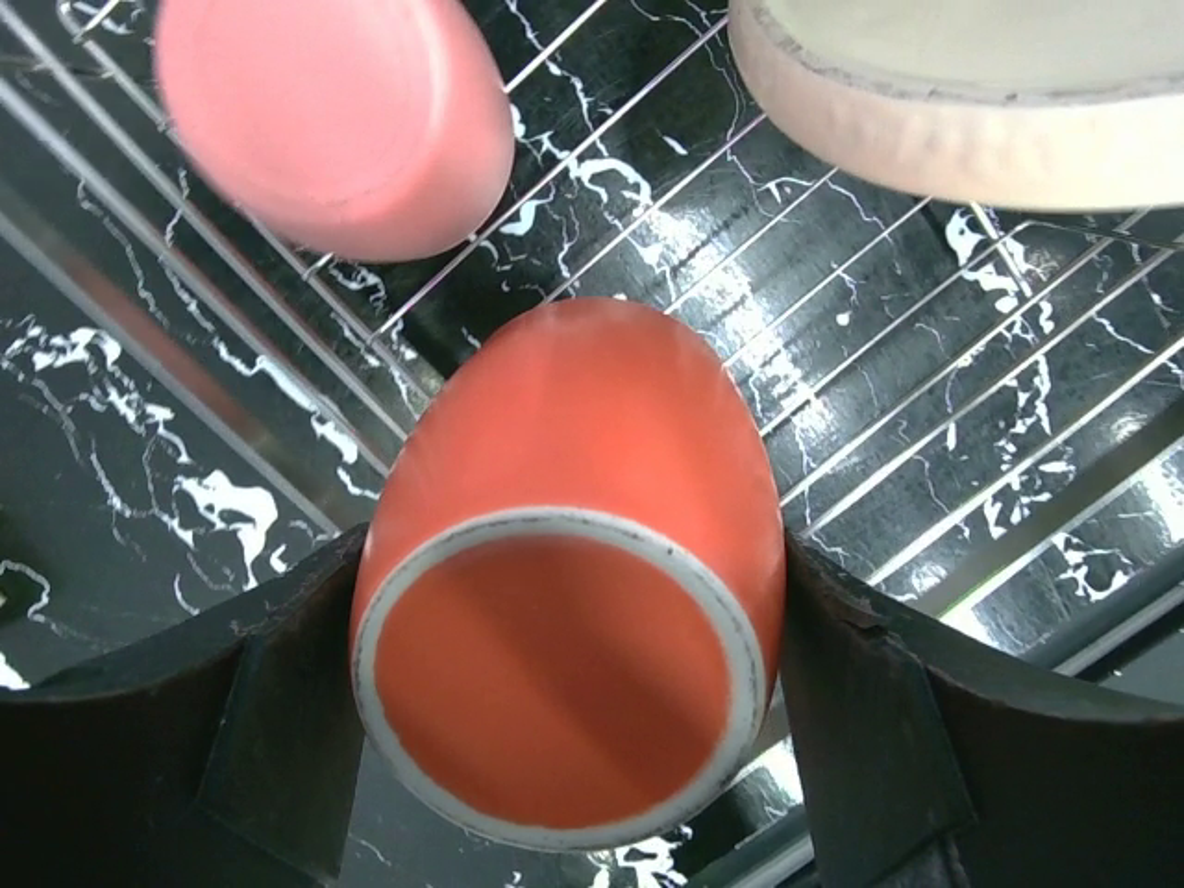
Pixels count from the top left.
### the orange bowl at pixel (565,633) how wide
Roughly 0.062 meters.

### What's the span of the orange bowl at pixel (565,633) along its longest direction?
Roughly 0.108 meters.

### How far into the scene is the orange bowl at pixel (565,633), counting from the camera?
Depth: 0.095 meters.

